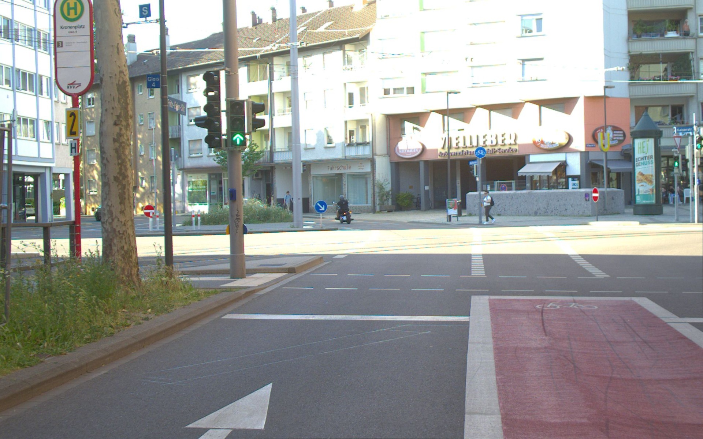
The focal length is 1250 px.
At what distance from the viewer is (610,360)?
454 inches

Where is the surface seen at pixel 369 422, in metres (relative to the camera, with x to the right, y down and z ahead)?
(0.14, 1.38, 8.41)

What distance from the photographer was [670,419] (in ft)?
28.1

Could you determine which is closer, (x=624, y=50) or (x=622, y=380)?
(x=622, y=380)

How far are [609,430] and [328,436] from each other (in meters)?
1.82

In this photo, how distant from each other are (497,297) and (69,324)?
25.6ft

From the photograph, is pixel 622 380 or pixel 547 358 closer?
pixel 622 380

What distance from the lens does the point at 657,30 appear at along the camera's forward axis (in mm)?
78983

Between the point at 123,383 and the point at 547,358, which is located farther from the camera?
the point at 547,358

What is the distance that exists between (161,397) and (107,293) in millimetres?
4365

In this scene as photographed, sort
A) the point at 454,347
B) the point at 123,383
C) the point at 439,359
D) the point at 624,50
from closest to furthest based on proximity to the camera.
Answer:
the point at 123,383, the point at 439,359, the point at 454,347, the point at 624,50

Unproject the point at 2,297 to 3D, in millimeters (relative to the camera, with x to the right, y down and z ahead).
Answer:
(-2835, 675, 10262)

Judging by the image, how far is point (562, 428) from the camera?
8.28m

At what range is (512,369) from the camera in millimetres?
10839

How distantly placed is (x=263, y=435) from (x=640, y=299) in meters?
10.7

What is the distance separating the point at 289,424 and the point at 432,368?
9.32 ft

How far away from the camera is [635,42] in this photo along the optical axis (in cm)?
7870

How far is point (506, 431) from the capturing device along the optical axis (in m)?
8.11

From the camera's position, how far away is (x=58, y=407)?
355 inches

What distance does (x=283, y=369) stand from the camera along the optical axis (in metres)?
10.9

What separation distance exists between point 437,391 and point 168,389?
210 cm

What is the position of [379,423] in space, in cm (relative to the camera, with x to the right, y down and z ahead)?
(20, 138, 834)

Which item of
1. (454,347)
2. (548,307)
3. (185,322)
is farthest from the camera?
(548,307)
